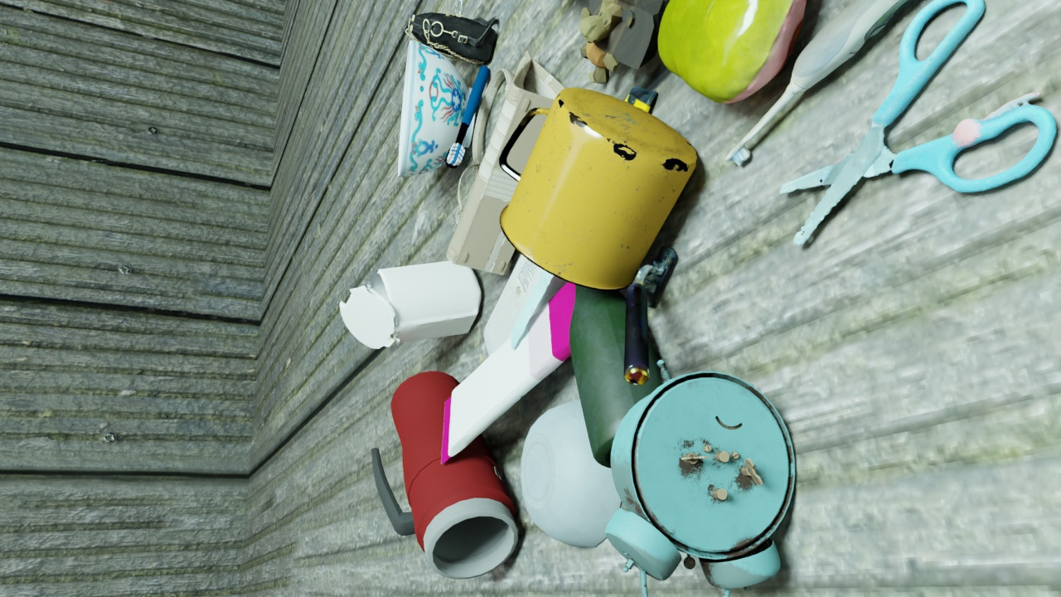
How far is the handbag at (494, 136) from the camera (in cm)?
73.0
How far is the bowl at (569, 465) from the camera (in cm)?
54.9
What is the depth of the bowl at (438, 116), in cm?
83.3
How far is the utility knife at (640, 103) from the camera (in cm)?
57.1
